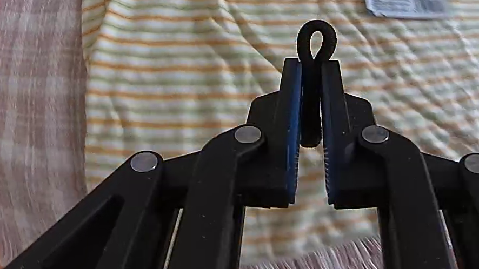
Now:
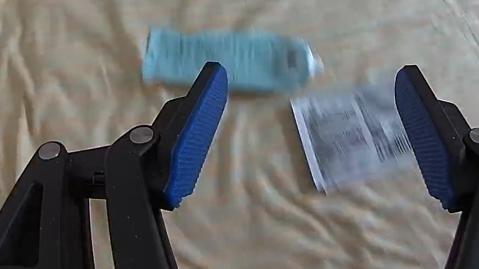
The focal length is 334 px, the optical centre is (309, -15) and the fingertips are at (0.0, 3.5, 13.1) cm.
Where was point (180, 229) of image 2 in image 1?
[259, 15]
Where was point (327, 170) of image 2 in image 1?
[377, 3]
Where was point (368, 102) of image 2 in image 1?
out of view
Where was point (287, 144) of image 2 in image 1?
out of view
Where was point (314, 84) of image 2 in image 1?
out of view
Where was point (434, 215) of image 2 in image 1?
[454, 69]
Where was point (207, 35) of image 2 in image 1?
out of view
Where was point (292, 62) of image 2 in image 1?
out of view
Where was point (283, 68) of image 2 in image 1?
out of view
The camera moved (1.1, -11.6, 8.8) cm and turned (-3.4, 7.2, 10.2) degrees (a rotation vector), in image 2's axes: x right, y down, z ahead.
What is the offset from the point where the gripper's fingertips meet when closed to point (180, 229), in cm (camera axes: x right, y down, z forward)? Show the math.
In image 1: (259, 15)
Lens distortion: too large to triangulate
Depth by eye ≈ 13.4 cm
Right of the camera ≈ -7.0 cm
Down from the camera ≈ 13.2 cm
Offset = (right, down, depth) − fingertips = (-7.0, 13.2, 13.4) − (0.0, 3.5, 13.1) = (-7.0, 9.7, 0.3) cm
Would the fingertips close on that exact spot? no
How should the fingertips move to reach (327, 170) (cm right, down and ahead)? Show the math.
In image 1: (377, 3)
Lens distortion: too large to triangulate
Depth by eye ≈ 17.3 cm
Right of the camera ≈ 1.1 cm
Down from the camera ≈ 10.8 cm
Offset = (right, down, depth) − fingertips = (1.1, 10.8, 17.3) − (0.0, 3.5, 13.1) = (1.1, 7.3, 4.2) cm
Would the fingertips close on that exact spot? no
